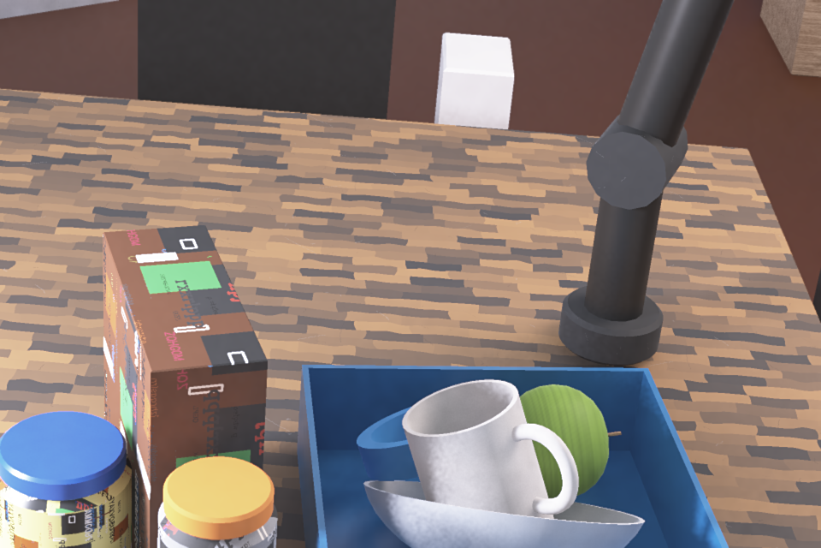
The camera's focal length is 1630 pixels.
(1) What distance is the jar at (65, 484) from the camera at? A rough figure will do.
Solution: Around 0.95 m.
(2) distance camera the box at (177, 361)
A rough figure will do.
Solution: Around 0.93 m.
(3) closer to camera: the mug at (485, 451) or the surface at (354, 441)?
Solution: The mug at (485, 451).
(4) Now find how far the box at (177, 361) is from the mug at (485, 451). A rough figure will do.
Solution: Around 0.21 m.
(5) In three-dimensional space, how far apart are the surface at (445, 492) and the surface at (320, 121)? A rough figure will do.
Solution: Around 0.81 m.
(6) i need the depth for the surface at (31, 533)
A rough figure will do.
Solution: Around 0.97 m.
